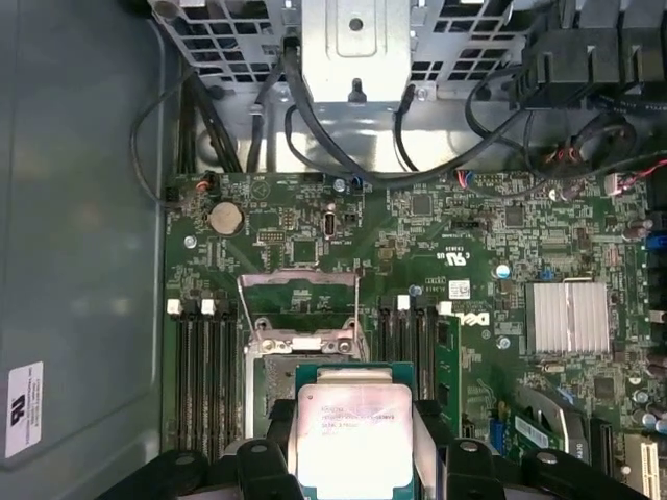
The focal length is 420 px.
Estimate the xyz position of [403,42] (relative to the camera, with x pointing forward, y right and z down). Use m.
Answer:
(0.183, 0.033, -0.095)

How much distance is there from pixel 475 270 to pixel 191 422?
7.81 inches

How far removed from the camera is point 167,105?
0.874 feet

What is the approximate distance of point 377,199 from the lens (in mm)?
261

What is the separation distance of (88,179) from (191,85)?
11.4cm

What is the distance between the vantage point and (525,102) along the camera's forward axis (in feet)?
0.690

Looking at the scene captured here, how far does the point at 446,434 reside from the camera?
12.1 cm

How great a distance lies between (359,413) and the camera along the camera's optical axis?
151 millimetres

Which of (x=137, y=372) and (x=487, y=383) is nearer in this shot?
(x=137, y=372)

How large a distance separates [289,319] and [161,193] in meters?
0.112

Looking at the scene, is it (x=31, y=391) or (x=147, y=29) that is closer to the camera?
(x=31, y=391)

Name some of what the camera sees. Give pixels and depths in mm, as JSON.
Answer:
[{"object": "cpu cover", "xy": [298, 278], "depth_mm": 258}, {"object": "silver heatsink", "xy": [568, 318], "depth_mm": 243}]

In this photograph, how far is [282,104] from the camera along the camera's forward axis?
28.1 cm

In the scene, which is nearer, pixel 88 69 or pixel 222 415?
pixel 88 69

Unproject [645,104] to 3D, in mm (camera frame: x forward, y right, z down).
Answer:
(192, 148, -71)

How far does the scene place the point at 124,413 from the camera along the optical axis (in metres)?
0.217

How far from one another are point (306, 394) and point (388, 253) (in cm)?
12.3

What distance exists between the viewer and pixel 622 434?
0.812 feet
